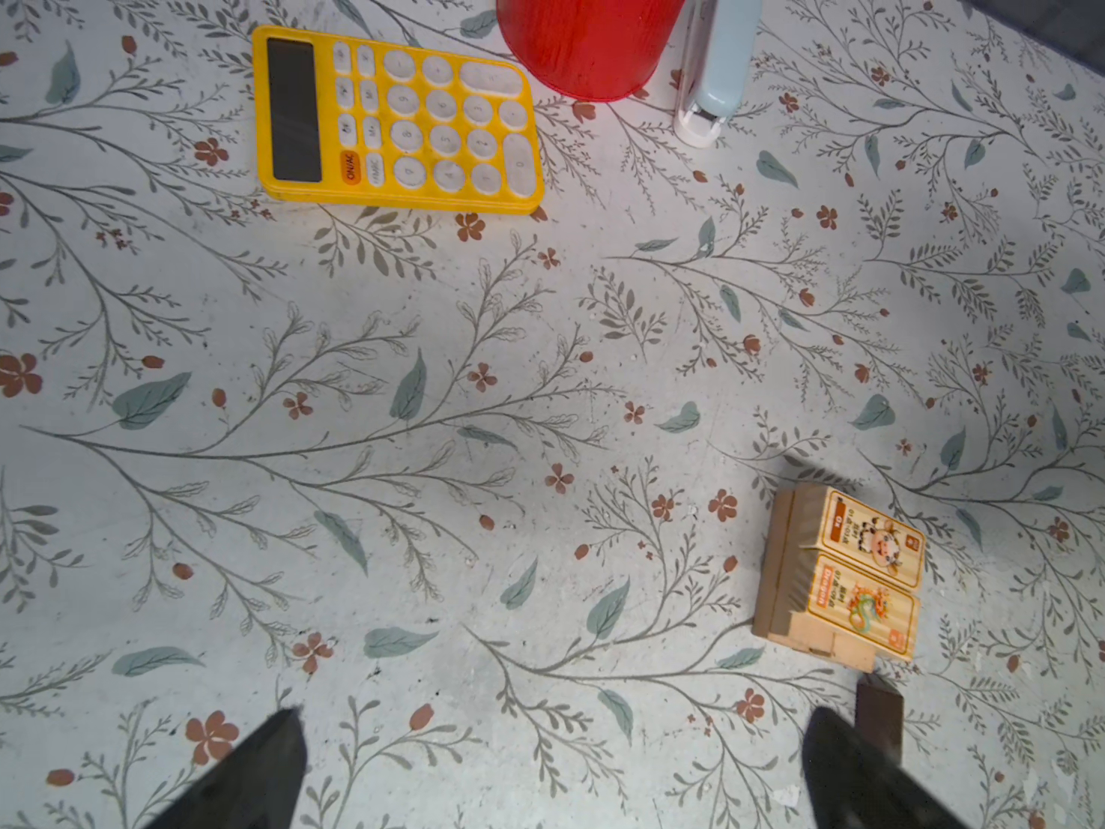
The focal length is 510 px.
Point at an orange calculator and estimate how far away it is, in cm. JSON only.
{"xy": [384, 123], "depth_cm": 25.5}
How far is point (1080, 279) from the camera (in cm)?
38.0
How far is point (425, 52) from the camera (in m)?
0.270
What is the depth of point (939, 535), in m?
0.307
